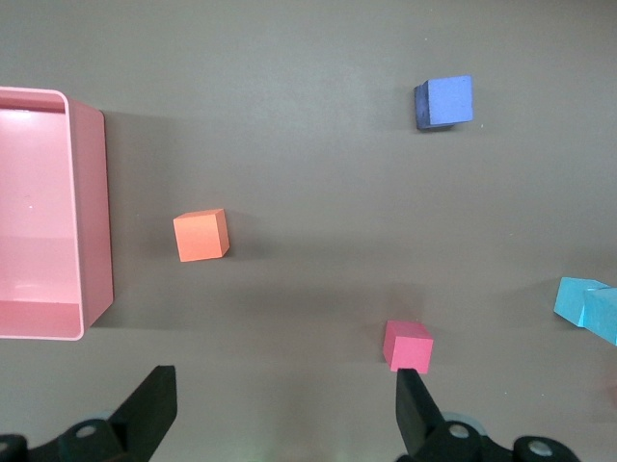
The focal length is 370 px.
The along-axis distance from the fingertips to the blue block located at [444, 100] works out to 348 mm.
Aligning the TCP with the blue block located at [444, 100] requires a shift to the right.
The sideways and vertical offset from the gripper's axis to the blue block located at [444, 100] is 186 mm to the right and 211 mm up.
